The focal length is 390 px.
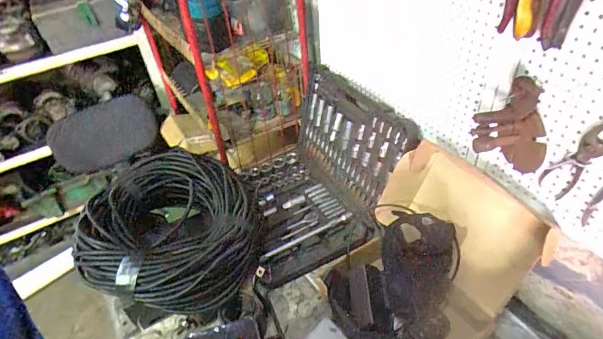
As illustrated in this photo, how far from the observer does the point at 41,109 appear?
1604 mm

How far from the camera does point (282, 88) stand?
3.740 ft

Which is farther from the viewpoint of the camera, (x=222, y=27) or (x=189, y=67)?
(x=189, y=67)

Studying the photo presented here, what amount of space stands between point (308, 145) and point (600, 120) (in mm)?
739

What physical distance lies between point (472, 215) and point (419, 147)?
16.6cm

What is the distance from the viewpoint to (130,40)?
1.545 meters

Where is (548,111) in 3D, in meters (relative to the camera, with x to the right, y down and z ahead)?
(0.350, -0.082, 0.546)

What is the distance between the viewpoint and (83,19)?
56.48 inches

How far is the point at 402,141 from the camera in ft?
2.653

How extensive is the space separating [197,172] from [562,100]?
2.360 feet

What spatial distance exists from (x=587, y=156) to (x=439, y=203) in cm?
30.7

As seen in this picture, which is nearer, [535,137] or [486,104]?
[535,137]

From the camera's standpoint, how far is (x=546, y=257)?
0.601 m

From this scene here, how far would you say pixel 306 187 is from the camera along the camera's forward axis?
1044 mm

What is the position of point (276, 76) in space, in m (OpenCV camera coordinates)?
(-0.077, -0.281, 1.167)

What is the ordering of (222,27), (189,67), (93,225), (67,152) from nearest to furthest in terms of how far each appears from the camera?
1. (93,225)
2. (222,27)
3. (189,67)
4. (67,152)

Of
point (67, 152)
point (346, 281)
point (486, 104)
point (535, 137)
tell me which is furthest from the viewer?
point (67, 152)

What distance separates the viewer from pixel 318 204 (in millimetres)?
987

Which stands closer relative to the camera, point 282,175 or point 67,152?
point 282,175

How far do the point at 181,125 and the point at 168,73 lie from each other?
0.667 ft

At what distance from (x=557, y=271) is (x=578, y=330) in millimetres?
131

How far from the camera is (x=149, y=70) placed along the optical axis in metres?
1.605

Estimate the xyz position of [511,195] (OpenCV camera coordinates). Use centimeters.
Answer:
(36.6, 4.5, 67.0)
